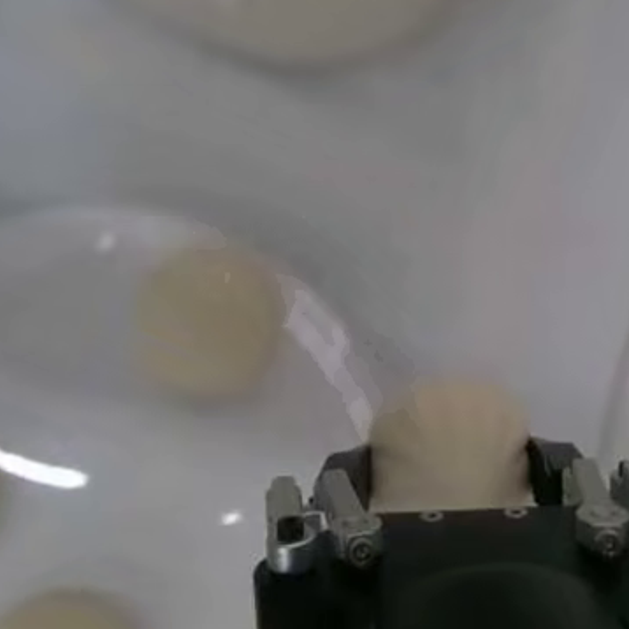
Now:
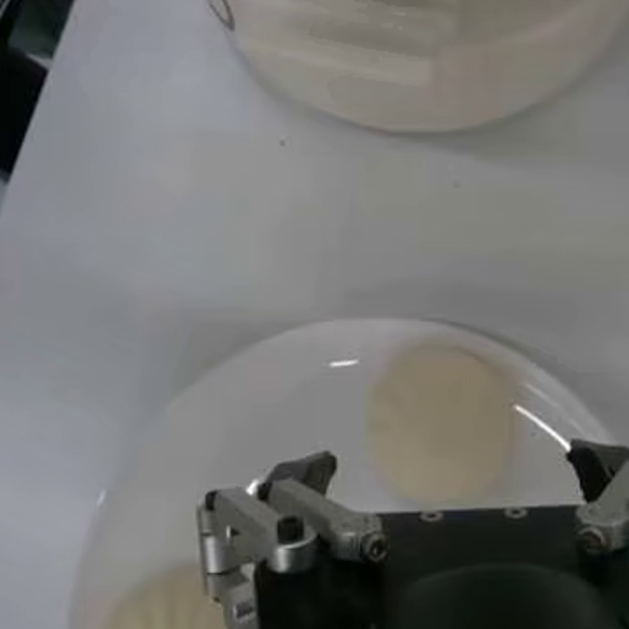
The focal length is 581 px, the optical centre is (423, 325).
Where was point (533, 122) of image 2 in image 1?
[338, 71]
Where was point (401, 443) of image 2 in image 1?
[161, 345]
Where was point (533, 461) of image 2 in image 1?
[292, 380]
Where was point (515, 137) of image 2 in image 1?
[319, 81]
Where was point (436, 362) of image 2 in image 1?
[208, 272]
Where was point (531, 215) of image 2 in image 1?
[322, 156]
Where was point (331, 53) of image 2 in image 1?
out of view
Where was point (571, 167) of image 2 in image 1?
[366, 122]
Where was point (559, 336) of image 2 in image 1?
[330, 270]
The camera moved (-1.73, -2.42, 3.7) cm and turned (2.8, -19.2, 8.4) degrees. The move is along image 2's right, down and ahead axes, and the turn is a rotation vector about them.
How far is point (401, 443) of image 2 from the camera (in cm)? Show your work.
Match in image 1: (161, 345)
Lens distortion: small
Corrected for the turn = (161, 345) rotated by (-2.8, 19.2, -8.4) degrees = (377, 392)
Parallax in y = 392 - 443 = -51 px
Pixels from centre = 392 - 325 = 67 px
Depth = (focal length * move down - pixels from centre * move ahead) / parallax = (581 * (-2.42) - 67 * 3.7) / (-51) = (-1406.02 - 247.9) / (-51) = -1653.92 / (-51) = 32.4 cm
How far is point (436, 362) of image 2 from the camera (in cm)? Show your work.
Match in image 1: (208, 272)
Lens distortion: small
Corrected for the turn = (208, 272) rotated by (-2.8, 19.2, -8.4) degrees = (408, 319)
Parallax in y = 319 - 362 = -43 px
Pixels from centre = 319 - 325 = -6 px
Depth = (focal length * move down - pixels from centre * move ahead) / parallax = (581 * (-2.42) - (-6) * 3.7) / (-43) = (-1406.02 - (-22.2)) / (-43) = -1383.82 / (-43) = 32.2 cm
